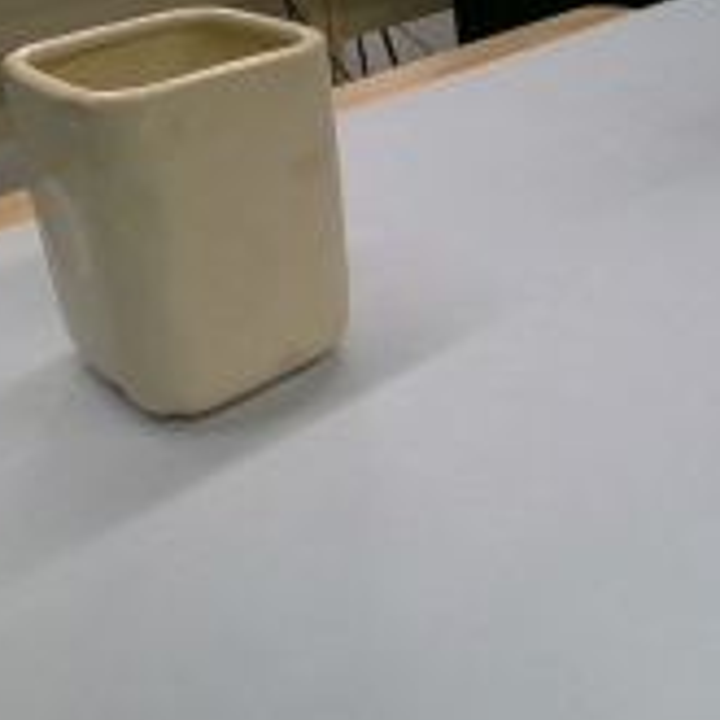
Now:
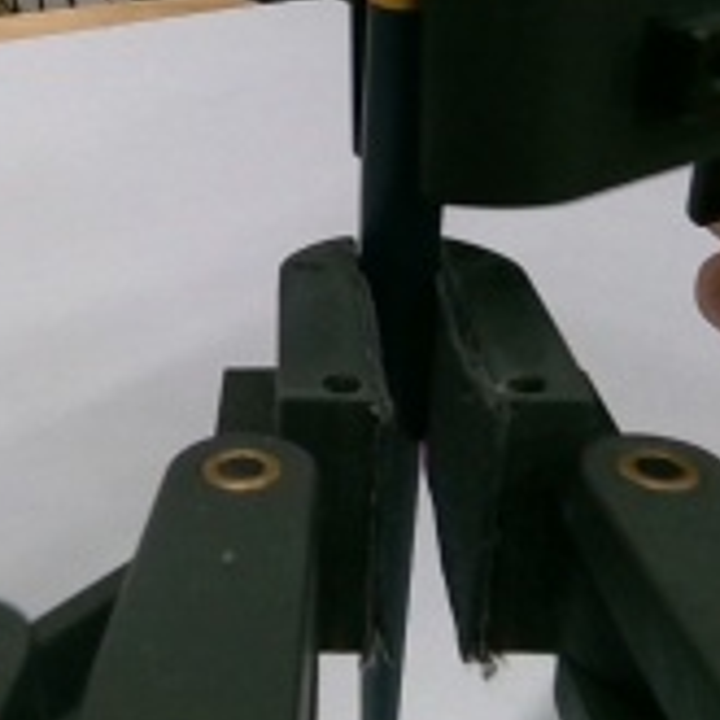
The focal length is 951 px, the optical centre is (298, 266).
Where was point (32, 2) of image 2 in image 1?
[356, 62]
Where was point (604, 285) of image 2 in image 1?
out of view
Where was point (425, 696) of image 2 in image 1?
out of view
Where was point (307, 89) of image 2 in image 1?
out of view
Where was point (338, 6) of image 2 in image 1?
out of view
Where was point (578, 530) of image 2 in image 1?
on the gripper
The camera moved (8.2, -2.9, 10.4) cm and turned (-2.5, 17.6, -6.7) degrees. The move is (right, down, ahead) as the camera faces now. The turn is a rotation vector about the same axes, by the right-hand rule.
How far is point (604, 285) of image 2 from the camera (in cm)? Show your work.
Same point in image 1: out of view, so can't triangulate
Estimated depth ≈ 34.9 cm
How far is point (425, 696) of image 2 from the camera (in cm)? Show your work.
Same point in image 1: out of view, so can't triangulate
Estimated depth ≈ 18.7 cm
